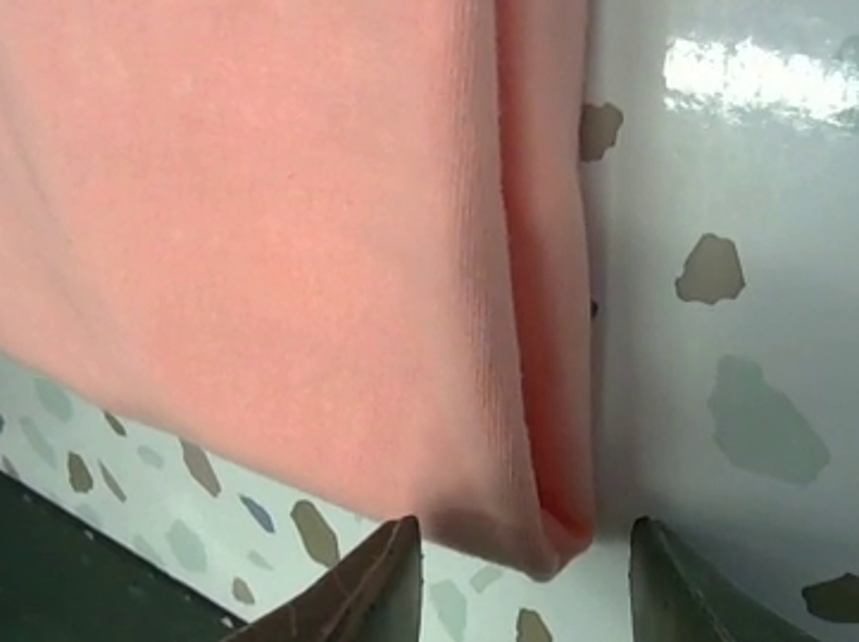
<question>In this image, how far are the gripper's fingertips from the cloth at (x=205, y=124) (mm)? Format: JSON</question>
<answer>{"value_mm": 79}</answer>
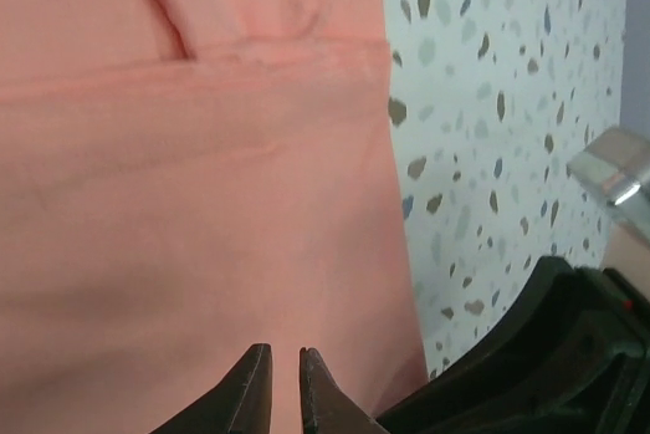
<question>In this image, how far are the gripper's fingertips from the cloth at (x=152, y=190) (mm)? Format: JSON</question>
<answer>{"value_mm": 84}</answer>
